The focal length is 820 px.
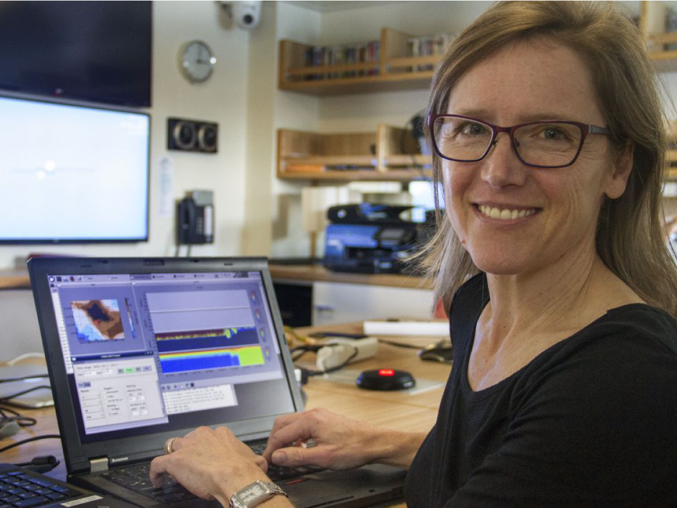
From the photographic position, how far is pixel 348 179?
5328 mm

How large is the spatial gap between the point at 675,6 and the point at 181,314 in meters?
3.59

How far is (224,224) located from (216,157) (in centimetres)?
43

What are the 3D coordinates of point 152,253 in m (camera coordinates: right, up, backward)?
(-1.05, 0.00, -4.63)

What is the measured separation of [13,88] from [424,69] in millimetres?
2209

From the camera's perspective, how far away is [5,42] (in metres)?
3.90

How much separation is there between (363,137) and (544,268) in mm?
4332

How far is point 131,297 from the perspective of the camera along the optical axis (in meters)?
1.24

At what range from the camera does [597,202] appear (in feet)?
3.33

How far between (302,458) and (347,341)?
3.10 ft

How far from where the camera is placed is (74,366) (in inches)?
44.7

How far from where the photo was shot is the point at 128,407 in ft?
3.84

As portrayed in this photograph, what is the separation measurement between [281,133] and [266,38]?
2.02 ft

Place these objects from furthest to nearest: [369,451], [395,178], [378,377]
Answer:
[395,178] > [378,377] > [369,451]

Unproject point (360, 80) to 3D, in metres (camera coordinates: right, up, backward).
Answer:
(0.13, 1.03, -4.87)

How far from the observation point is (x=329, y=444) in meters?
1.24

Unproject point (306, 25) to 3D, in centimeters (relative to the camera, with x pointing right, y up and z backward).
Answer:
(-21, 148, -531)

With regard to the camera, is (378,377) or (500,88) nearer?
(500,88)

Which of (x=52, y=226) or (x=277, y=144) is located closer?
(x=52, y=226)

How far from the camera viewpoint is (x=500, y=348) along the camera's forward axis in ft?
3.56

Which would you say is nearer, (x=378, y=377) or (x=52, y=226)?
(x=378, y=377)

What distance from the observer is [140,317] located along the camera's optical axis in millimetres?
1242

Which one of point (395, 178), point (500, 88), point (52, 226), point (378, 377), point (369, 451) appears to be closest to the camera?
point (500, 88)
